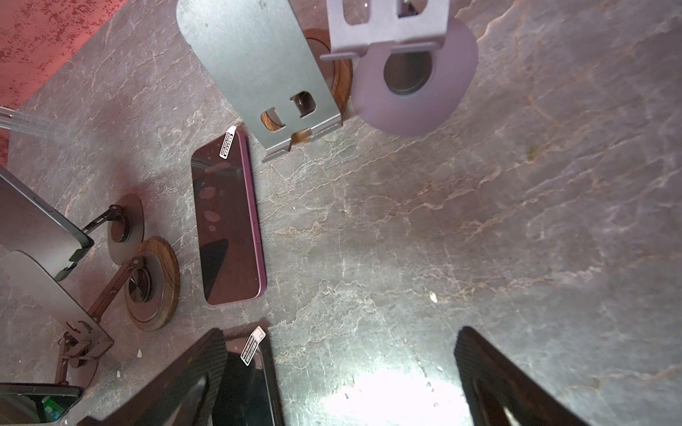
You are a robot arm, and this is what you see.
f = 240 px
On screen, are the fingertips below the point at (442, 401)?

no

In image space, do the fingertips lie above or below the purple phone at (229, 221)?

below

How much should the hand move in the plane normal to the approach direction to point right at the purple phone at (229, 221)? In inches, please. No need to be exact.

left: 4, down: 1

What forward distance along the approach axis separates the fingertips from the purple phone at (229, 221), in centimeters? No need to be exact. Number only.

13

